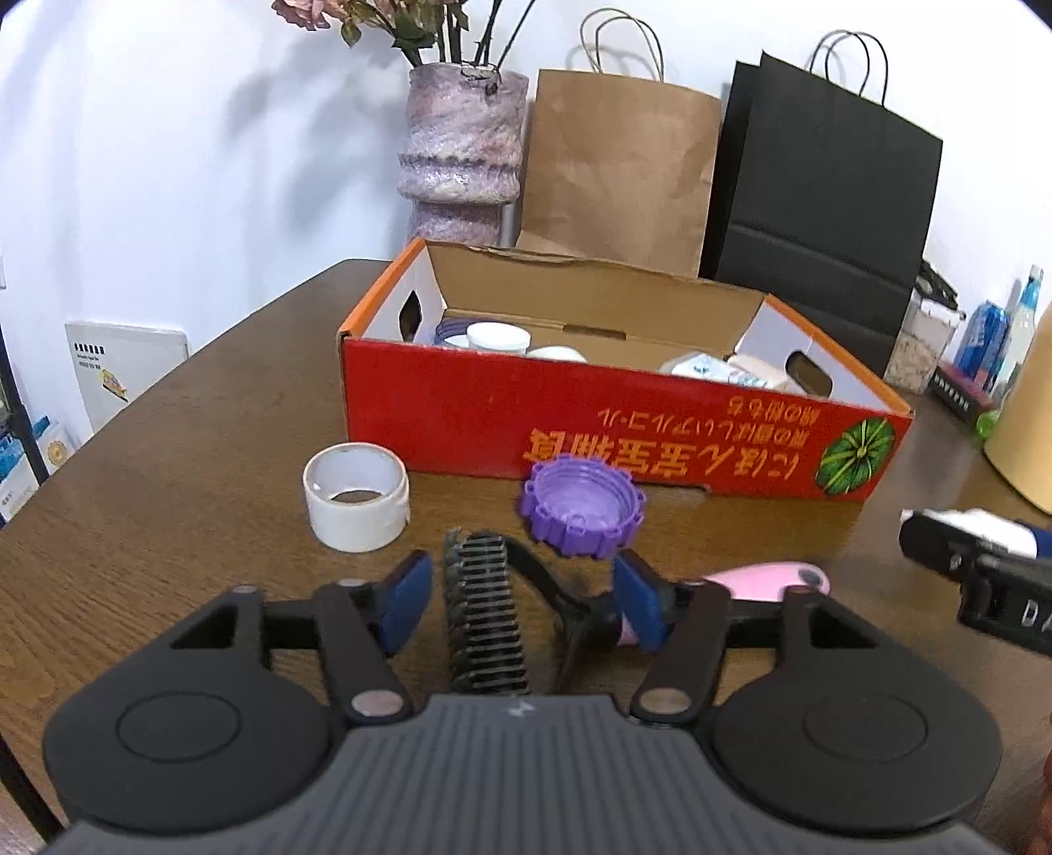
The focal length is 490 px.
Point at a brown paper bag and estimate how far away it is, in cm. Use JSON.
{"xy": [622, 152], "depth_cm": 44.9}
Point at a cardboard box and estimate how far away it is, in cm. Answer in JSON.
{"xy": [451, 411], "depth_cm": 21.9}
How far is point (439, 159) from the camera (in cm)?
41.5
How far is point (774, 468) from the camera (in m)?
0.248
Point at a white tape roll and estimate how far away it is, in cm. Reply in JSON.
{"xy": [348, 527], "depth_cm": 18.5}
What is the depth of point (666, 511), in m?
0.242
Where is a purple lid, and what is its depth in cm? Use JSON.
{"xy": [582, 506], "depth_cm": 21.5}
